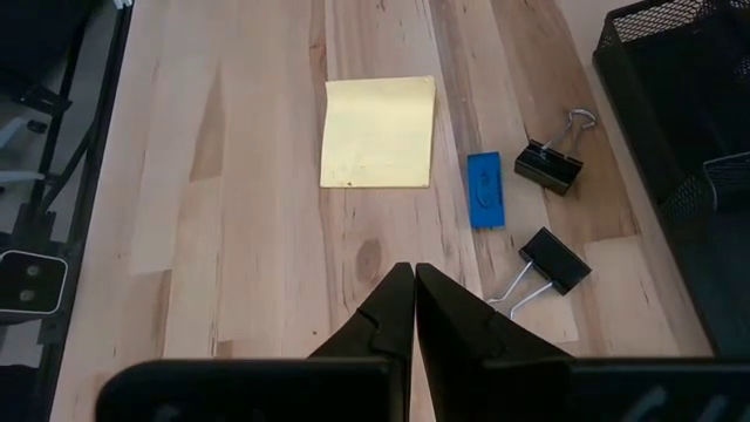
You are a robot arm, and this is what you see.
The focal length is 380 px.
Do you know how wide the blue block is? 0.020 m
